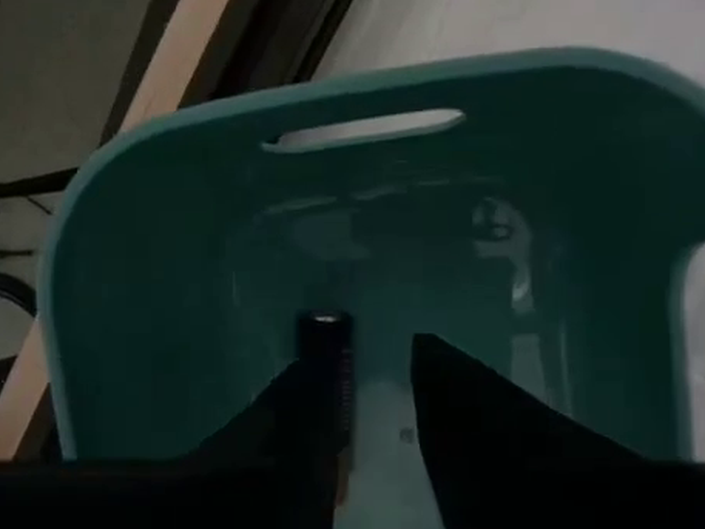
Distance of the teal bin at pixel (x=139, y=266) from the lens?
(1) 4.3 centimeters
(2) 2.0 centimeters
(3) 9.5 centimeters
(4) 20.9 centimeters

(3) 9.5 centimeters

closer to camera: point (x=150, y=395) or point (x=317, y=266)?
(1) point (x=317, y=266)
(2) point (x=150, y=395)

(2) point (x=150, y=395)

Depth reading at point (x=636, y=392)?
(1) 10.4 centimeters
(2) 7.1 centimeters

(1) 10.4 centimeters

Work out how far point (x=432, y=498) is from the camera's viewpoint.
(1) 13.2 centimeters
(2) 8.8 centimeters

(1) 13.2 centimeters

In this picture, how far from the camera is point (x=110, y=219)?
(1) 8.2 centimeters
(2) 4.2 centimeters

(1) 8.2 centimeters

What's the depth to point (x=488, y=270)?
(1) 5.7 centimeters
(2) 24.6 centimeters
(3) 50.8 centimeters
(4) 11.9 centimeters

(4) 11.9 centimeters

